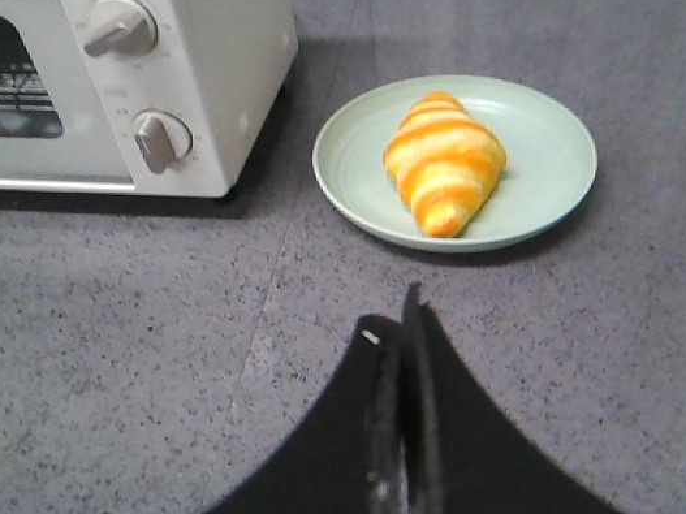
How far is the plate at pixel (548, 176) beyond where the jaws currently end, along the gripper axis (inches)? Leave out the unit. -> 12.9
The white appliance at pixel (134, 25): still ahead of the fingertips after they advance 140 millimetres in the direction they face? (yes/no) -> Yes.
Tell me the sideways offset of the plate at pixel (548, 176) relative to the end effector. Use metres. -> right: 0.109
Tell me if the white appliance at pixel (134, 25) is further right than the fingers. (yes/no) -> No.
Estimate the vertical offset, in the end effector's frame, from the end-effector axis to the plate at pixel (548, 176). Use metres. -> down: 0.081
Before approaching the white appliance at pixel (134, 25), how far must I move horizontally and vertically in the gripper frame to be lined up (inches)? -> left: 5.3 and up: 1.3
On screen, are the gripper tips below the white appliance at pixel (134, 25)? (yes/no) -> Yes.
